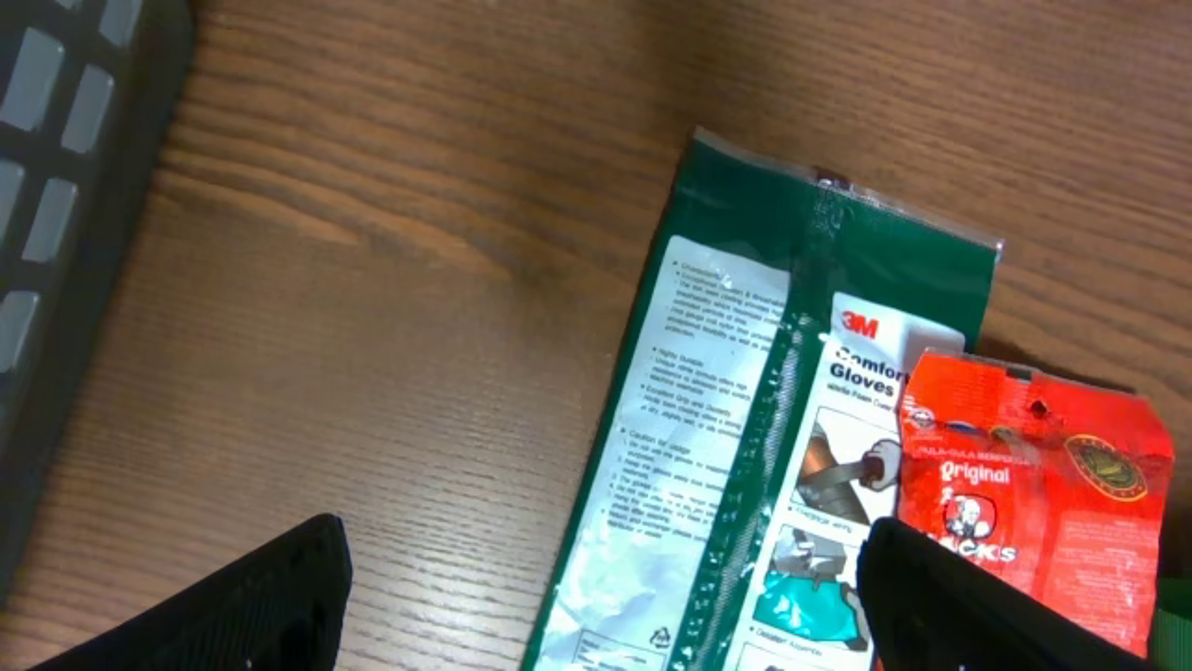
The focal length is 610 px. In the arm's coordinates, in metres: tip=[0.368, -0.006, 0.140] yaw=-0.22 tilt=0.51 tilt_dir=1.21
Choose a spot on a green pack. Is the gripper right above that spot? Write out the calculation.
Green pack: at (805, 287)
Where the gripper would land: (563, 438)
Gap right in the image ≈ 0.096 m
Gap up in the image ≈ 0.061 m
Image right, in the arm's axes = (cos(yaw), sin(yaw)) = (cos(-0.22), sin(-0.22)) = (0.976, -0.218)
Image up, in the arm's axes = (-sin(yaw), cos(yaw)) = (0.218, 0.976)
Move = gap right × image right + gap up × image up = 0.096 × (0.976, -0.218) + 0.061 × (0.218, 0.976) = (0.107, 0.039) m
Goal = tip + move = (0.368, -0.006) + (0.107, 0.039) = (0.475, 0.033) m
Distance to move = √(0.107² + 0.039²) = 0.114 m
Lined up (within 0.02 m)? 0.114 ≥ 0.02, so no
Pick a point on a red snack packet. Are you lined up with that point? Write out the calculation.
Red snack packet: at (1036, 450)
Where the gripper would land: (563, 438)
Gap right in the image ≈ 0.178 m
Gap up in the image ≈ -0.001 m
Image right, in the arm's axes = (cos(yaw), sin(yaw)) = (cos(-0.22), sin(-0.22)) = (0.976, -0.218)
Image up, in the arm's axes = (-sin(yaw), cos(yaw)) = (0.218, 0.976)
Move = gap right × image right + gap up × image up = 0.178 × (0.976, -0.218) + (-0.001) × (0.218, 0.976) = (0.174, -0.040) m
Goal = tip + move = (0.368, -0.006) + (0.174, -0.040) = (0.542, -0.046) m
Distance to move = √(0.174² + (-0.040)²) = 0.179 m
Lined up (within 0.02 m)? 0.179 ≥ 0.02, so no
